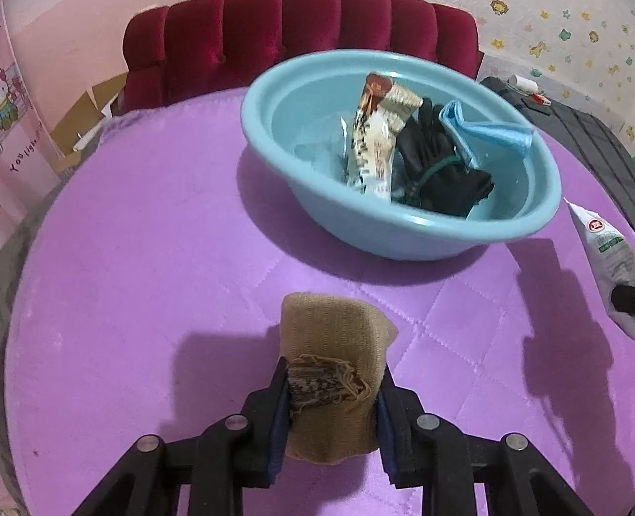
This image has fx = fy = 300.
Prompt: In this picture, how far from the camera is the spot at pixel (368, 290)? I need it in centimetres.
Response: 22.2

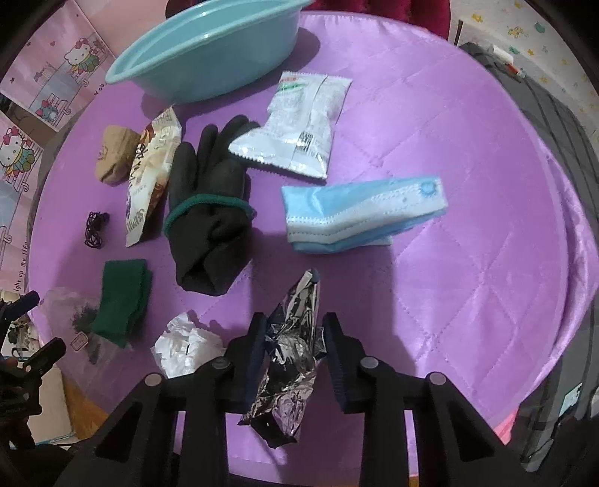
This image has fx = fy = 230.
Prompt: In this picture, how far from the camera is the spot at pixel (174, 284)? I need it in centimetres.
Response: 16.2

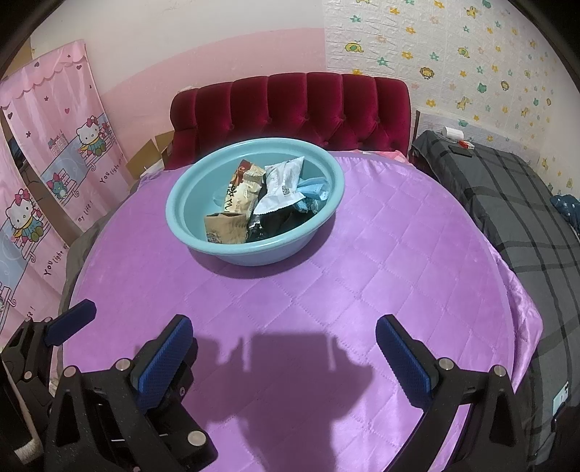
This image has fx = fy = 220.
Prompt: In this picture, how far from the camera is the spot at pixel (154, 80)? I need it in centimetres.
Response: 82.9

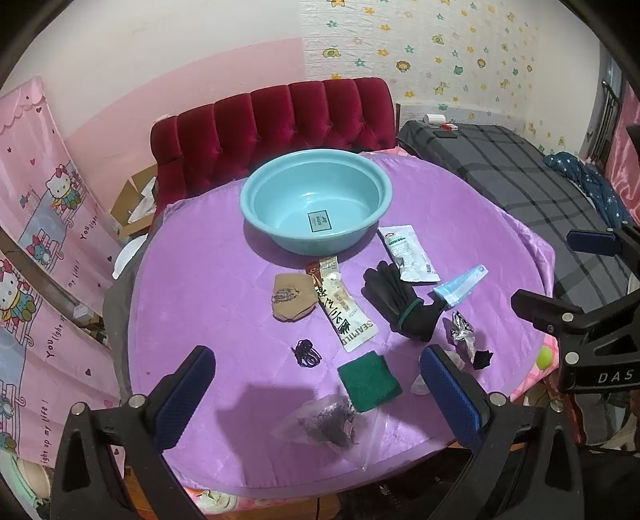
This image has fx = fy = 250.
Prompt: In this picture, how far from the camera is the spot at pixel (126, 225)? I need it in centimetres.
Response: 94.9

